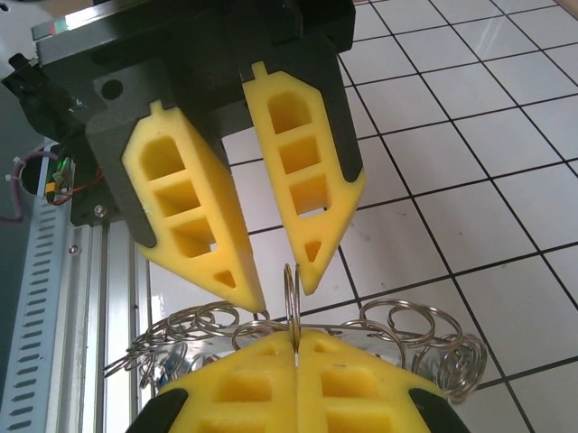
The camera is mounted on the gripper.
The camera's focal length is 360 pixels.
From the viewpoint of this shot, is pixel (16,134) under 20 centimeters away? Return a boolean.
false
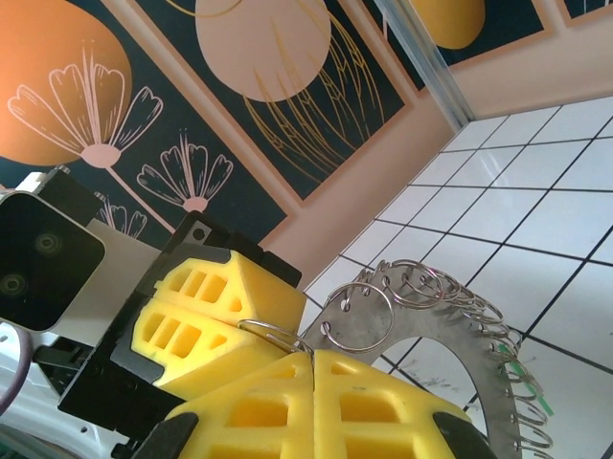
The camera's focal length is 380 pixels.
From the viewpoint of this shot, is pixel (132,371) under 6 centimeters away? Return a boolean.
false
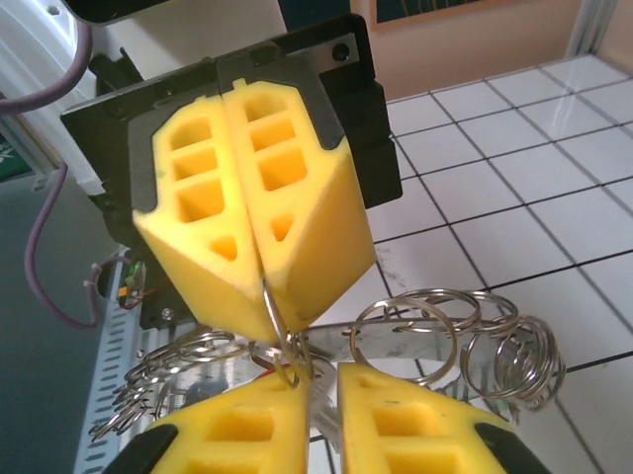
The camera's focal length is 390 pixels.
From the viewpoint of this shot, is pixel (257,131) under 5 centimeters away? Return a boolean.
false
